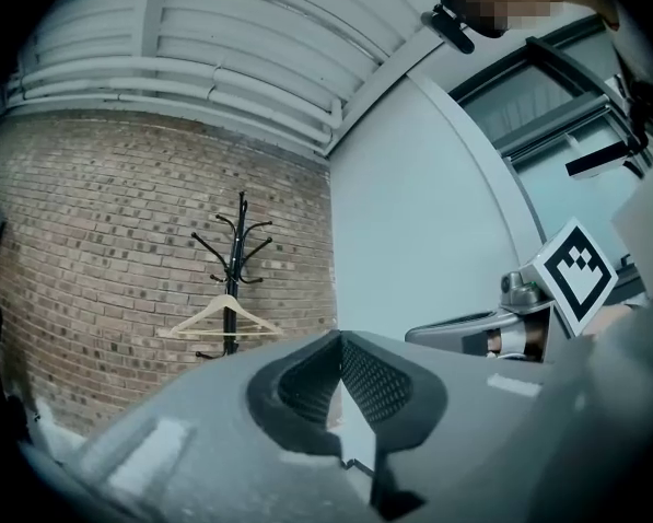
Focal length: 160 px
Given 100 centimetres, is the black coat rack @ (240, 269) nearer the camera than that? Yes.
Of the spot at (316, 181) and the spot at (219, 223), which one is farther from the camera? The spot at (316, 181).
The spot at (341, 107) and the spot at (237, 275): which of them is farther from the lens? The spot at (341, 107).
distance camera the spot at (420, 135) 69.3 centimetres.
